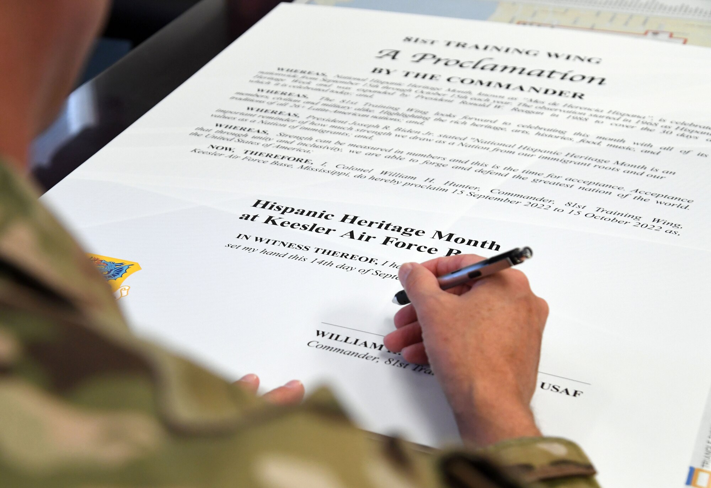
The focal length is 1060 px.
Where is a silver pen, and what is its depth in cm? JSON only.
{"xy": [475, 271], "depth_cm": 94.3}
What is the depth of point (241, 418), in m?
0.599
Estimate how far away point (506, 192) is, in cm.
114.9
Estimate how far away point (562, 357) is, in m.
0.951
